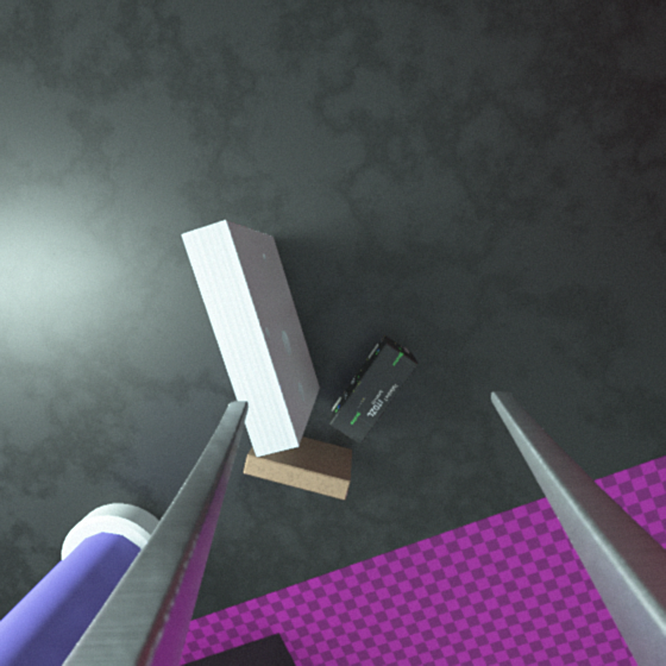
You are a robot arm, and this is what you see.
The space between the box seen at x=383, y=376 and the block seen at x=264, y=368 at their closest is 0.7 inches.
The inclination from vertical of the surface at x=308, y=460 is 0°.
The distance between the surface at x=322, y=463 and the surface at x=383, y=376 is 3.1 inches.
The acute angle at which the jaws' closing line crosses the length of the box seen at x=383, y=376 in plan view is 54°.
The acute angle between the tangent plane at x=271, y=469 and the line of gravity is 89°.
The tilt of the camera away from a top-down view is 10°.
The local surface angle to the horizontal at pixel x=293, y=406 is 89°.
